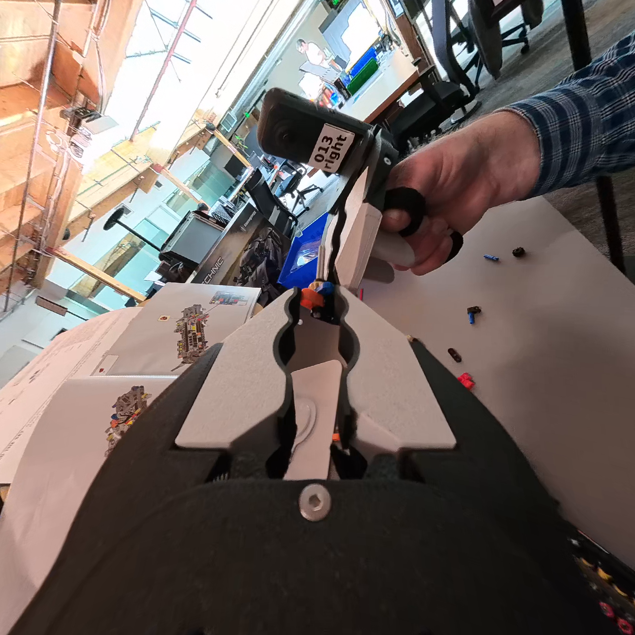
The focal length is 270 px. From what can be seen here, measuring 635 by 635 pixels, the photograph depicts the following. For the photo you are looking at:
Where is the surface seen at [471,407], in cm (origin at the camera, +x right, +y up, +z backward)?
(4.1, -2.4, -7.1)

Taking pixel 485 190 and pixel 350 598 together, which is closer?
pixel 350 598

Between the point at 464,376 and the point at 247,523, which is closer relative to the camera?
the point at 247,523

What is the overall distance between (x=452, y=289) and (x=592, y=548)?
31.3 centimetres

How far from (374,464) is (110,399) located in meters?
0.360

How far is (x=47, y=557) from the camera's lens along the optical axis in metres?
0.241

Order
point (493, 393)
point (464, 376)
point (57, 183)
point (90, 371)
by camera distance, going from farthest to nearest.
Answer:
point (57, 183) > point (90, 371) > point (464, 376) > point (493, 393)

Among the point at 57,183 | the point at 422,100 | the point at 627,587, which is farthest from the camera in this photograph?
the point at 57,183

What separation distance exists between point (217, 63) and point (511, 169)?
6.851 meters

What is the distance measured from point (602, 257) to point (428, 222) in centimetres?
24.6

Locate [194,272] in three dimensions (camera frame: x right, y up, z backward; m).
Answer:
(-0.318, 0.116, -0.689)

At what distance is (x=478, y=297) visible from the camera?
380mm

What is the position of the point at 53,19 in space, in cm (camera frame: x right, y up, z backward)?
(-251.8, 285.0, -254.3)

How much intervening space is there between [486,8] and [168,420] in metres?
0.872

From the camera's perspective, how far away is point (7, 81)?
3.100 metres

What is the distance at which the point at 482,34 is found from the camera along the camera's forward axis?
204.8 centimetres

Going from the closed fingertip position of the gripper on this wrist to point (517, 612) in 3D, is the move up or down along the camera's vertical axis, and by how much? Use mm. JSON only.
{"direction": "down", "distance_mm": 57}

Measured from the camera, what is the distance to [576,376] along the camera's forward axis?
25.7 cm

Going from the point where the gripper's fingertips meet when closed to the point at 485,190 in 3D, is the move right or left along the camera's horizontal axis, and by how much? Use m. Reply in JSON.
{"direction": "right", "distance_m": 0.140}

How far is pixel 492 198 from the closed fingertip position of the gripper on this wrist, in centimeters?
19.2

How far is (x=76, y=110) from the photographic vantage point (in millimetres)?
3490

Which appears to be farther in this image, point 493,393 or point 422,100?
point 422,100

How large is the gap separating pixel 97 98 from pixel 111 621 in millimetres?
5671

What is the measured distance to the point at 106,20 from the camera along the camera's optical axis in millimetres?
3155

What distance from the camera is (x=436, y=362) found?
0.086 metres

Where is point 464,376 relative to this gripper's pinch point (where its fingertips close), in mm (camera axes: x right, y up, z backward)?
(178, -87, -171)

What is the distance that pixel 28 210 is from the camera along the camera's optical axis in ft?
15.383
